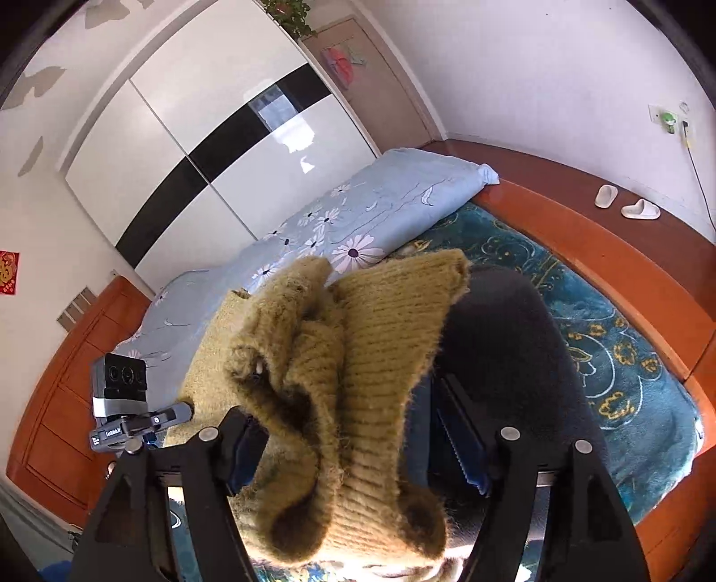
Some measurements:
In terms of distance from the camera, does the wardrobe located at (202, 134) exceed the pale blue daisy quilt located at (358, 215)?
yep
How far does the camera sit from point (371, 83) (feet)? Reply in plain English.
About 7.8ft.
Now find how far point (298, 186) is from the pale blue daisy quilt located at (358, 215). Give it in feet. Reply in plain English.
Straight line: 3.5ft.
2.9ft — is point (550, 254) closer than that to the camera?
yep
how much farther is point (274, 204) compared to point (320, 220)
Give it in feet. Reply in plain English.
It's 1.8ft farther away.
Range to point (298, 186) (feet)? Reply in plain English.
Estimated at 5.4ft.
